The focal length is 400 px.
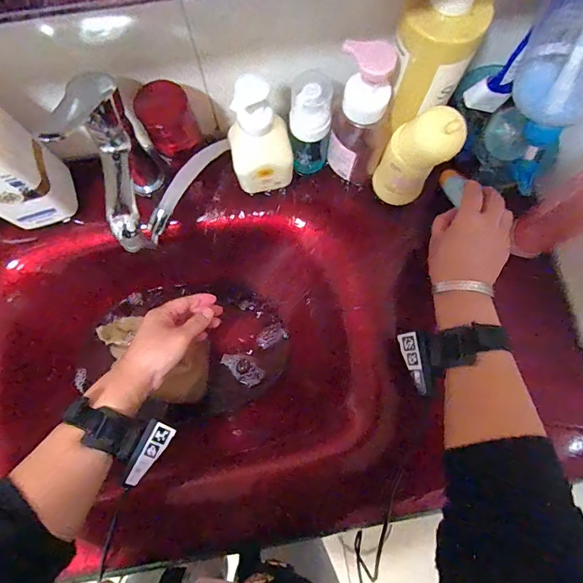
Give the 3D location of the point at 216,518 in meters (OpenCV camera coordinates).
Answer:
(-0.087, 0.264, 0.467)

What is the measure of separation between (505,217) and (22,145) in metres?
0.51

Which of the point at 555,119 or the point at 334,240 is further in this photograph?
the point at 334,240

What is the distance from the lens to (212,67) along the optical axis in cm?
42.9

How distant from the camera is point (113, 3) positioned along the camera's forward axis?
9.45 inches

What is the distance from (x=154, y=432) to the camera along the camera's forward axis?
41.5cm

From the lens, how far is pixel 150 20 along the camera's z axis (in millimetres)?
369

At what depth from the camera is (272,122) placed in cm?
41.7

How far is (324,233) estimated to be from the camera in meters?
0.56

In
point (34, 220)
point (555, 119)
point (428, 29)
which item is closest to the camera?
point (428, 29)

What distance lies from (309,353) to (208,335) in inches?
5.97

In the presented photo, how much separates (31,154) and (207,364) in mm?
333

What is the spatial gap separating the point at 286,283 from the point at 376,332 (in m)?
0.15

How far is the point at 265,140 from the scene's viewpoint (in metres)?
0.43

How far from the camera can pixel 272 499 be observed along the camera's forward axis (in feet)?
1.53

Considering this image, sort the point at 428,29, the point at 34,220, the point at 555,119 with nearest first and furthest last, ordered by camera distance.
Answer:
1. the point at 428,29
2. the point at 555,119
3. the point at 34,220

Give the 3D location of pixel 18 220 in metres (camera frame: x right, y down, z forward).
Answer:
(-0.342, -0.089, 0.502)

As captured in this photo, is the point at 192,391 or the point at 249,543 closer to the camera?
the point at 249,543

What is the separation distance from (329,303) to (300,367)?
0.10 metres

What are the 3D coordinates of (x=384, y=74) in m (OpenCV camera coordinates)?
(0.083, -0.195, 0.361)

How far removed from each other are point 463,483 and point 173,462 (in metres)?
0.34

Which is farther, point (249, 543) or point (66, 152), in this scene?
point (66, 152)

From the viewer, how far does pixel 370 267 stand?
0.56 m
